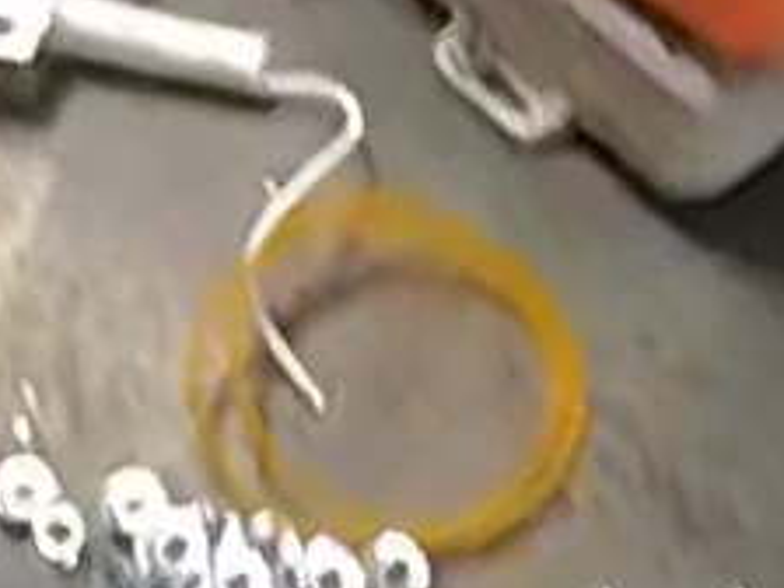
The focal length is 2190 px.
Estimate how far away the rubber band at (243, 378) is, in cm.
31.4
